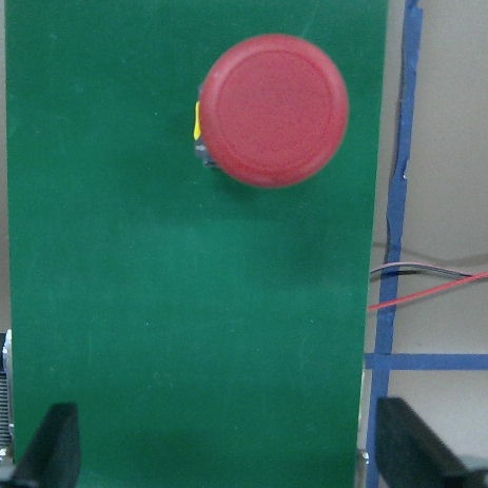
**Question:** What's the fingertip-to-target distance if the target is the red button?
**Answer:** 10 cm, roughly.

